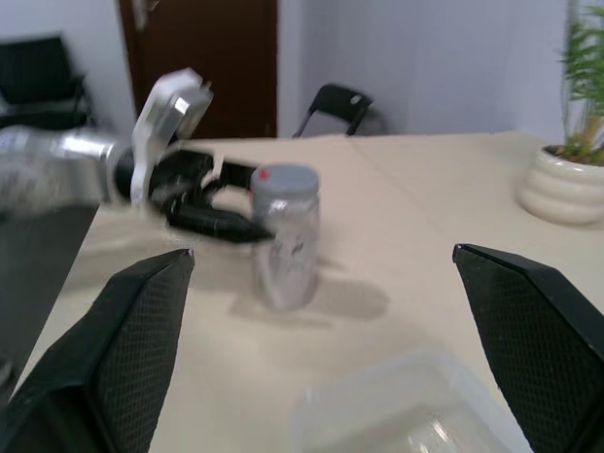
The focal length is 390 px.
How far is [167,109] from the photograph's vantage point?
256mm

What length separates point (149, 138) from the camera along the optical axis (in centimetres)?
26.8

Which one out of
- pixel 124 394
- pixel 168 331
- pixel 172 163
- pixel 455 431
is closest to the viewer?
pixel 124 394

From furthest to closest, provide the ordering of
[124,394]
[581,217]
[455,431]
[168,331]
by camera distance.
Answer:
[581,217]
[455,431]
[168,331]
[124,394]

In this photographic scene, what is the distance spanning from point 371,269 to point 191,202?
0.173m

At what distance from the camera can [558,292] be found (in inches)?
2.77

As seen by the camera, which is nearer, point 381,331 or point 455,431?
point 455,431

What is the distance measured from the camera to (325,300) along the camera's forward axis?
31.7 cm

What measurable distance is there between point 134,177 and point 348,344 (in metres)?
0.198

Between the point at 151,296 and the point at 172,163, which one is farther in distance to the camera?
the point at 172,163

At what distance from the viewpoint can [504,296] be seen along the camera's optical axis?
0.081m

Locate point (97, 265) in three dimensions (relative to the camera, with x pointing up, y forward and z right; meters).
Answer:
(-0.035, 0.341, -0.185)

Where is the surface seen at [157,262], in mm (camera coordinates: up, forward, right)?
(-8, 85, -32)

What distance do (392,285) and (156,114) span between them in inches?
9.27

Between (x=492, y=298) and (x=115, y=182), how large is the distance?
0.284m

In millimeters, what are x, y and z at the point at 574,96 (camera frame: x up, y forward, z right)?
(151, 441, 316)

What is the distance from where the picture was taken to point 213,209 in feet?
0.913

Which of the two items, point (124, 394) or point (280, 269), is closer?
point (124, 394)

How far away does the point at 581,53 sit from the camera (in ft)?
1.339

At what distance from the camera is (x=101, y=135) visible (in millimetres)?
295

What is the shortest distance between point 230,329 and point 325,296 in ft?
0.274

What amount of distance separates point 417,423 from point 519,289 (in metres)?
0.183

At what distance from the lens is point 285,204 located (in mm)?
266
